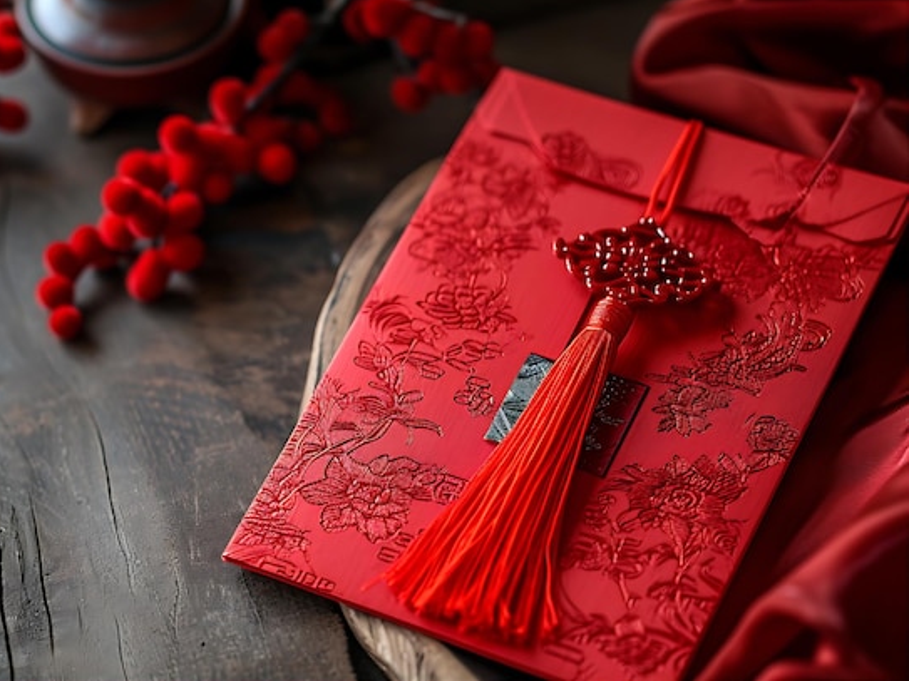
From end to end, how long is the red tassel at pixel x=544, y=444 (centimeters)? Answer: 13 centimetres
